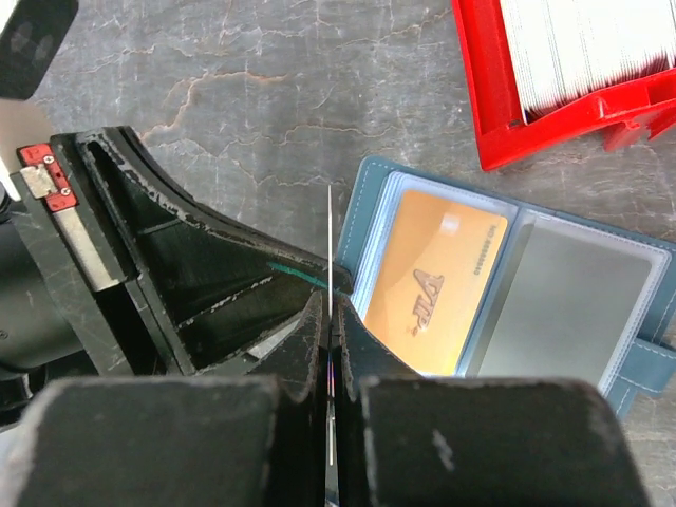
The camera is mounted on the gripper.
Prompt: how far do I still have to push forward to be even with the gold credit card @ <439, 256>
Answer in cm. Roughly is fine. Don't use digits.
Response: four centimetres

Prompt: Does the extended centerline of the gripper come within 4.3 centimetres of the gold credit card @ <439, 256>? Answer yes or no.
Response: no

